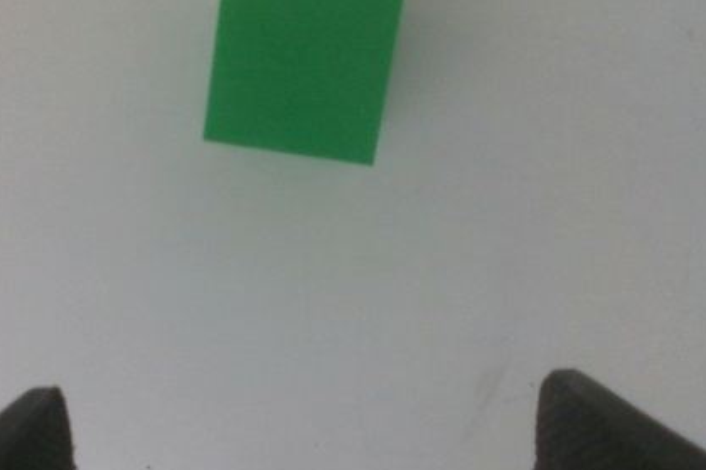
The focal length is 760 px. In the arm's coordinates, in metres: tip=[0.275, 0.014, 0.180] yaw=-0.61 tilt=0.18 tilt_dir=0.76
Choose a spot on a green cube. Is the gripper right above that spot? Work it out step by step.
Green cube: pixel (305, 24)
Spot straight below the gripper: (282, 251)
Error right in the image ≈ 0.007 m
Error up in the image ≈ 0.072 m
Image right, in the arm's axes = (cos(yaw), sin(yaw)) = (cos(-0.61), sin(-0.61)) = (0.820, -0.573)
Image up, in the arm's axes = (-sin(yaw), cos(yaw)) = (0.573, 0.820)
Move = error right * image right + error up * image up = 0.007 * (0.820, -0.573) + 0.072 * (0.573, 0.820) = (0.047, 0.055) m
New position = tip + move = (0.275, 0.014) + (0.047, 0.055) = (0.322, 0.069) m
Length of the move = sqrt(0.047^2 + 0.055^2) = 0.072 m
Lined up (within 0.02 m)? 0.072 >= 0.02, so no
